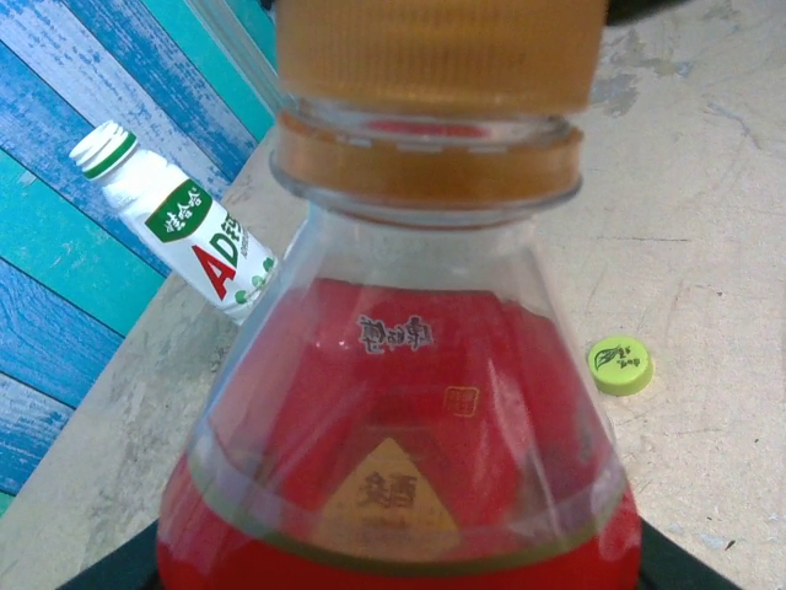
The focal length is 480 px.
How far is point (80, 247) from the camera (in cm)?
55.4
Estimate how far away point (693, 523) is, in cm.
19.4
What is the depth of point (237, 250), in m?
0.35
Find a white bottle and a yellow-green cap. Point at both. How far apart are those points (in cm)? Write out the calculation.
White bottle: pixel (165, 208), depth ≈ 31.4 cm
Yellow-green cap: pixel (620, 363), depth ≈ 23.9 cm
Difference across the image ≈ 28.0 cm
Depth difference = 31.4 - 23.9 = 7.5 cm
Distance = sqrt(difference across the image^2 + depth difference^2) = sqrt(28.0^2 + 7.5^2) = 29.0 cm
